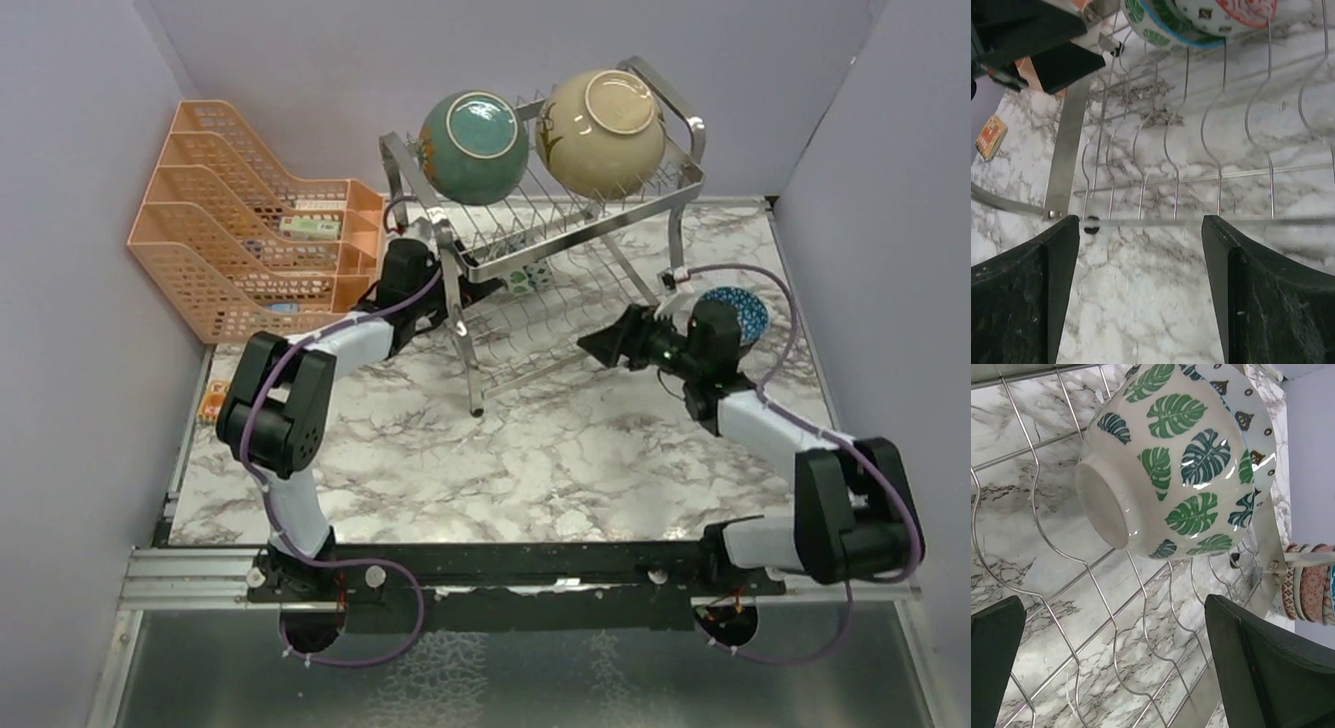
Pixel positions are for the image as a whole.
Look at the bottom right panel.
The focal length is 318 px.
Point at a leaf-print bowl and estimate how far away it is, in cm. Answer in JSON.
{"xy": [1179, 469], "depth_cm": 13.9}
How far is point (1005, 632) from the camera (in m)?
0.125
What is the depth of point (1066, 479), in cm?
25.2
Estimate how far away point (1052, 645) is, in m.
0.241
